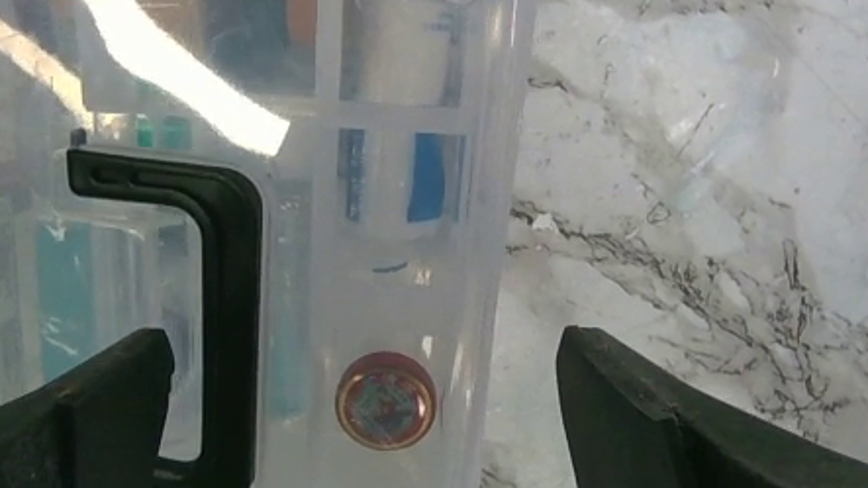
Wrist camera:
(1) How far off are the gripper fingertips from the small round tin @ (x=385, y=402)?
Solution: My estimate: 0.054m.
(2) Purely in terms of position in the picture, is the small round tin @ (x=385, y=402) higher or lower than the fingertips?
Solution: In the picture, the small round tin @ (x=385, y=402) appears lower than the fingertips.
